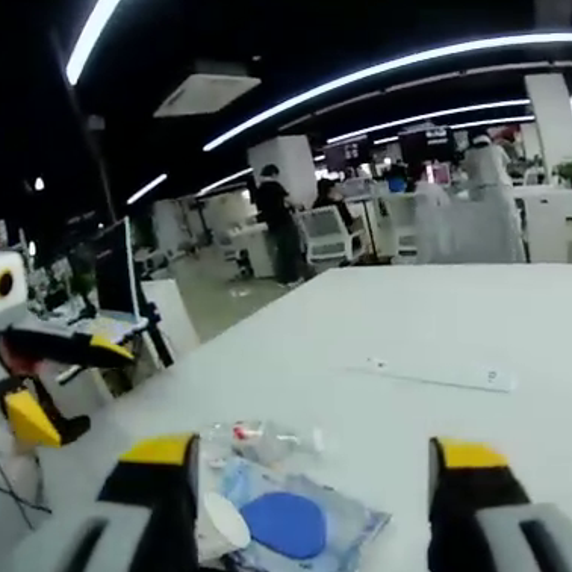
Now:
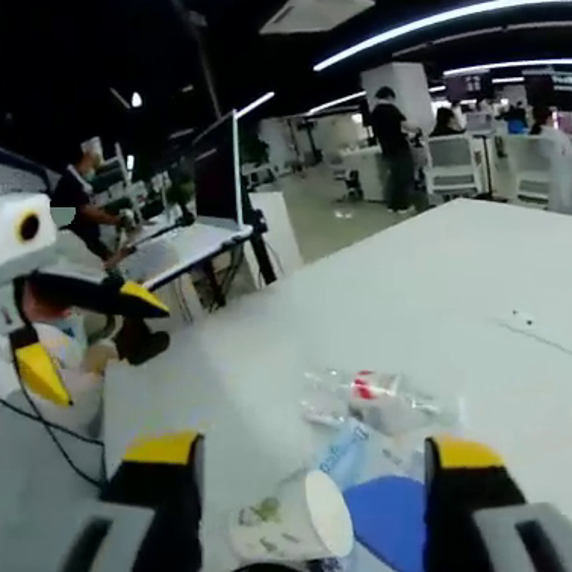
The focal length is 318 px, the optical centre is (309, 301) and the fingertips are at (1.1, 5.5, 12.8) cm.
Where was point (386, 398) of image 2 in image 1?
[256, 437]
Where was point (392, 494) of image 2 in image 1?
[275, 504]
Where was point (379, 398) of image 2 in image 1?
[251, 438]
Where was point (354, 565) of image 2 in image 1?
[258, 558]
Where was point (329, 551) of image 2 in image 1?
[233, 545]
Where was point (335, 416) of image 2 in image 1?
[225, 458]
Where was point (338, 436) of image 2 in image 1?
[228, 470]
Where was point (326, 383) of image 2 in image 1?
[216, 436]
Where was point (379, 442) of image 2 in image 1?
[258, 470]
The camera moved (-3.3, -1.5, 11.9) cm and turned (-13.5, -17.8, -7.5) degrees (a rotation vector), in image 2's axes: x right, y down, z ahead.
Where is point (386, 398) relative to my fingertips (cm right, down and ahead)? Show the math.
In image 1: (256, 437)
Lens distortion: too large to triangulate
Depth ≈ 28.5 cm
Right of the camera ≈ 7.3 cm
Down from the camera ≈ 9.3 cm
Offset = (right, down, depth) - fingertips = (7.3, 9.3, 28.5) - (1.1, 5.5, 12.8) = (6.2, 3.8, 15.7) cm
Between the fingers? no
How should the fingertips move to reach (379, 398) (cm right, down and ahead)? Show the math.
In image 1: (251, 438)
Lens distortion: too large to triangulate
Depth ≈ 28.8 cm
Right of the camera ≈ 6.6 cm
Down from the camera ≈ 9.3 cm
Offset = (right, down, depth) - fingertips = (6.6, 9.3, 28.8) - (1.1, 5.5, 12.8) = (5.5, 3.8, 16.0) cm
Between the fingers? no
